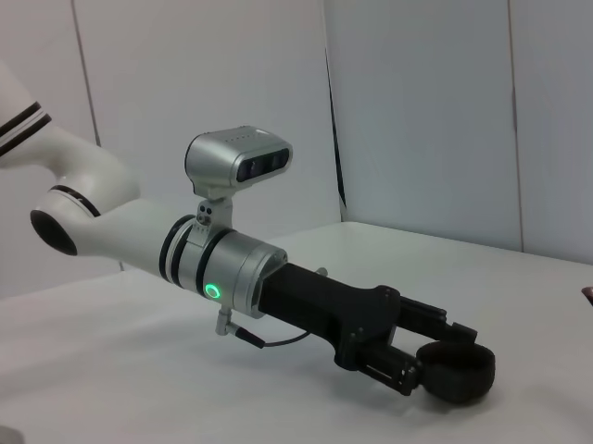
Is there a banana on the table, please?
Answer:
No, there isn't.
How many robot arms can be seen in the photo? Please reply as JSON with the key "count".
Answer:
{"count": 1}
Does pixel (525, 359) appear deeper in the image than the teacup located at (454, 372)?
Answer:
yes
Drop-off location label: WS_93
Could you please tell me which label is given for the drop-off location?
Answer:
The drop-off location label is WS_93.
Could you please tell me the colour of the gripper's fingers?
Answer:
Black
